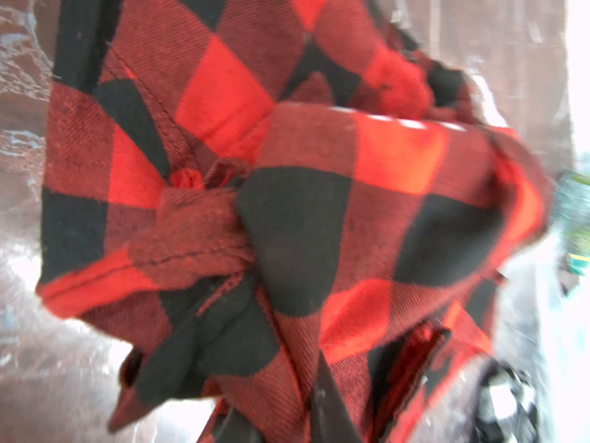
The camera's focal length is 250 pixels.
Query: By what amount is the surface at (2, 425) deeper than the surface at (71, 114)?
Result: 2.0 cm.
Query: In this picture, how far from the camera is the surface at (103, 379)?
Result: 13.7 cm.
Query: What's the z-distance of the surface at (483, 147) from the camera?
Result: 12.7 cm.
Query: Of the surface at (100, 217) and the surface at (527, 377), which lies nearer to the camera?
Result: The surface at (100, 217).
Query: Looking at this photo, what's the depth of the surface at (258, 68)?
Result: 11.9 cm.
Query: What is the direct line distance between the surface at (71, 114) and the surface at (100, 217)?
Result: 4.1 cm.
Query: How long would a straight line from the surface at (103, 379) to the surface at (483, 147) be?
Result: 23.5 cm.
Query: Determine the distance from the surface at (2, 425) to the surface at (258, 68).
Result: 20.7 cm.
